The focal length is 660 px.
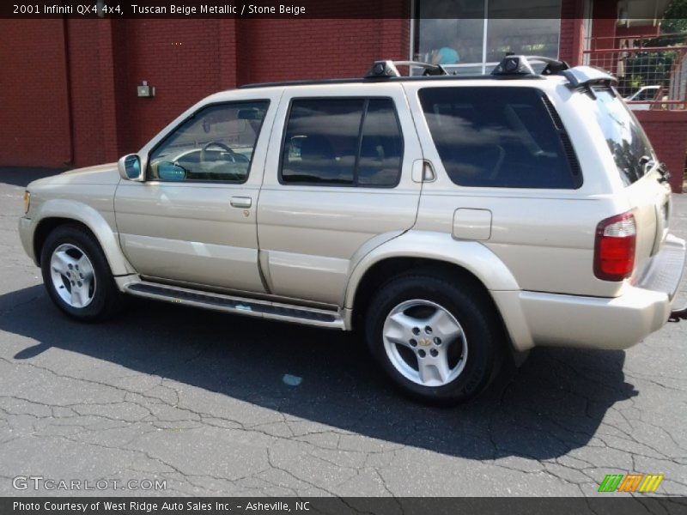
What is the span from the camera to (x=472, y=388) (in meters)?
3.77

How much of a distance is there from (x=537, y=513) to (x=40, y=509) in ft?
7.39

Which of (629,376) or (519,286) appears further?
(629,376)

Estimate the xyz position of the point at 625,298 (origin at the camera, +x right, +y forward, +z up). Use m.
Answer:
(1.45, 3.41, -0.21)

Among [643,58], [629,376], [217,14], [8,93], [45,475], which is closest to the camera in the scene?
[45,475]

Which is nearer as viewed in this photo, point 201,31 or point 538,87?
point 538,87

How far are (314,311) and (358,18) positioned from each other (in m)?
9.62

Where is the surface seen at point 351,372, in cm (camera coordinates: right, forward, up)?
(5, 445, -78)

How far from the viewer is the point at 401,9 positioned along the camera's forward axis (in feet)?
39.8

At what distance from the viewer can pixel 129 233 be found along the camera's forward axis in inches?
195

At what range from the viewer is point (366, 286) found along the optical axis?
13.7ft

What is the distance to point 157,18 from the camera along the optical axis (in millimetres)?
14469

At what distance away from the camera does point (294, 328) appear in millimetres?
5293

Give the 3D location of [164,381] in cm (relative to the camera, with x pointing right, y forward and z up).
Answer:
(-117, 432, -81)

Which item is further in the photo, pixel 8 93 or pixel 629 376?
pixel 8 93

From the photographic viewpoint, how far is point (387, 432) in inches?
145

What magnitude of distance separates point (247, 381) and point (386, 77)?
84.3 inches

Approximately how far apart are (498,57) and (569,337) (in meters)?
9.48

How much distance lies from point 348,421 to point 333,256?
1008mm

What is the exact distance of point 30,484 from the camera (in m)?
3.19

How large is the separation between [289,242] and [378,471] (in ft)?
5.24

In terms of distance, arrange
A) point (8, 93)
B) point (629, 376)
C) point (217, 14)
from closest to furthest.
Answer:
point (629, 376)
point (217, 14)
point (8, 93)

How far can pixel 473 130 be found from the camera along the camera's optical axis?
12.5 feet
